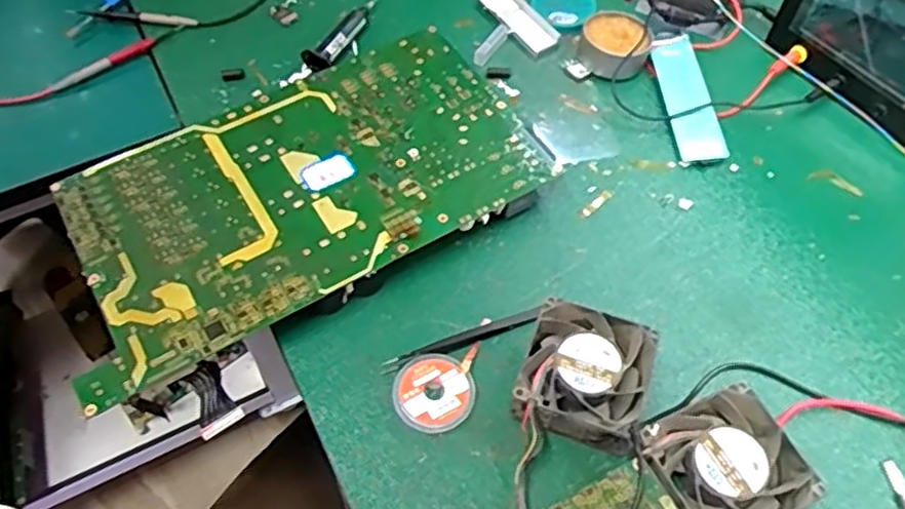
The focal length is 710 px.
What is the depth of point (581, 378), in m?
0.46
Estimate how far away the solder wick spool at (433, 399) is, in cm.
48.3
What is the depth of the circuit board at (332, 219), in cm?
55.7
